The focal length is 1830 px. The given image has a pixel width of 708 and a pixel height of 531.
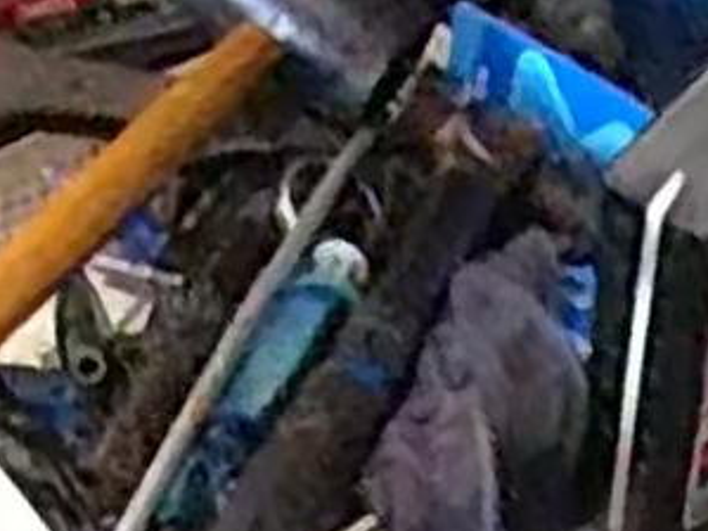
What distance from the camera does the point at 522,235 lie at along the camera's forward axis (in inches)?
31.50

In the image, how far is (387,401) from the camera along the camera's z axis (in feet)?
2.256

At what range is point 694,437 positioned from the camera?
2.319ft

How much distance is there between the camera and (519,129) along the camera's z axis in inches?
33.05

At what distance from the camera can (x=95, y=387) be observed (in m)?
0.727

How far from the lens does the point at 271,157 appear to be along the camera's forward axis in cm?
82.0

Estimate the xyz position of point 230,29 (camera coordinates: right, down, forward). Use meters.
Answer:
(-0.056, -0.106, 0.828)

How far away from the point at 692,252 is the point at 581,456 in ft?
0.412

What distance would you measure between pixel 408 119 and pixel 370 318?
142 millimetres

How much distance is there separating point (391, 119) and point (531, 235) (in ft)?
0.273

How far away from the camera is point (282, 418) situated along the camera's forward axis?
2.179ft

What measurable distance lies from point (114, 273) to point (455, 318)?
188 millimetres

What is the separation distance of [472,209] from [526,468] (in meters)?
0.115

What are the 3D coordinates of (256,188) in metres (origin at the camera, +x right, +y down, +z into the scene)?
(-0.044, -0.035, 0.828)

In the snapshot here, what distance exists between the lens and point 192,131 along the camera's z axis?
31.25 inches

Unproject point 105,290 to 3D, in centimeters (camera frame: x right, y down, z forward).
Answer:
(-11.6, 1.2, 85.2)

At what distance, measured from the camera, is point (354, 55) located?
2.713 ft

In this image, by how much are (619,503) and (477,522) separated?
4.53 inches
